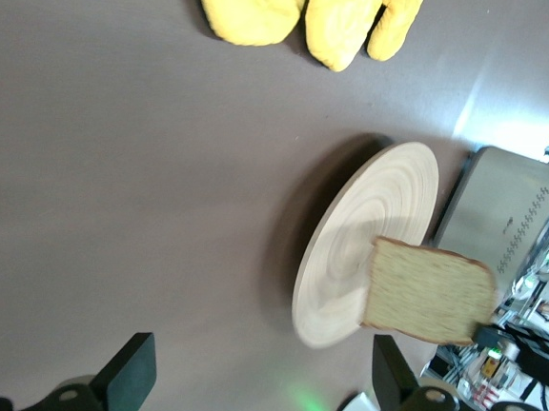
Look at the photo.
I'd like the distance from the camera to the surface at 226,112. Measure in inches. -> 11.3 in
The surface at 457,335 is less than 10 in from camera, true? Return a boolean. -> false
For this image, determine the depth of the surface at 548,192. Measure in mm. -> 602 mm
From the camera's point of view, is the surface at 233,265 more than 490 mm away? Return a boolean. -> false
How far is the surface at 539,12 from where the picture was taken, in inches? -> 25.3 in
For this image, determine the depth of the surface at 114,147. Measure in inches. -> 9.5 in
